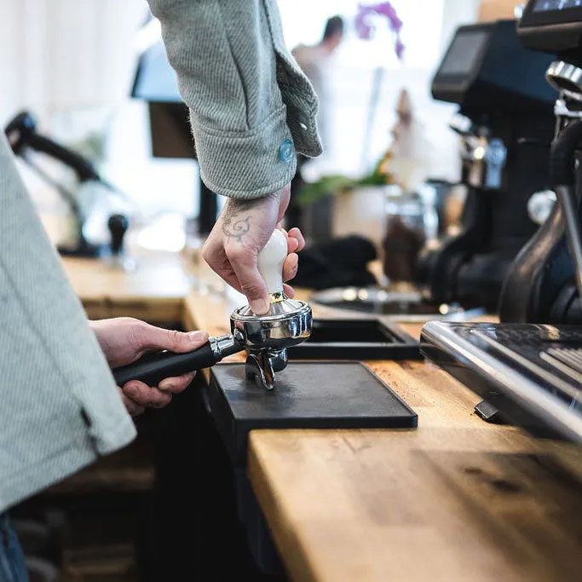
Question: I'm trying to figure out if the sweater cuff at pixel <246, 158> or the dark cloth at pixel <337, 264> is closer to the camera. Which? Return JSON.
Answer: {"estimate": "sweater cuff"}

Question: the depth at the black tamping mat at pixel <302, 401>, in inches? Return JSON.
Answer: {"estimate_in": 44.2}

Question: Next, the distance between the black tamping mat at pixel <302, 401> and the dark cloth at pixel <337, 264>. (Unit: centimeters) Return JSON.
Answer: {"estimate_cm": 78.2}

